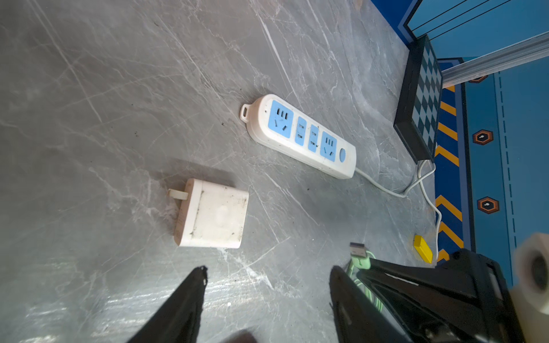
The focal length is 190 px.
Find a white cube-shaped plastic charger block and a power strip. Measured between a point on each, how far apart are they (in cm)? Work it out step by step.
White cube-shaped plastic charger block: at (212, 211), depth ≈ 17.1 cm
Power strip: at (279, 126), depth ≈ 22.4 cm
Gap across the image ≈ 10.2 cm
Depth gap = 22.4 − 17.1 = 5.3 cm
Distance = √(gap across the image² + depth gap²) = √(10.2² + 5.3²) = 11.5 cm
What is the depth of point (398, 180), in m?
0.468
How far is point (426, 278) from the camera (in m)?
0.160
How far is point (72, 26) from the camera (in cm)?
14.8
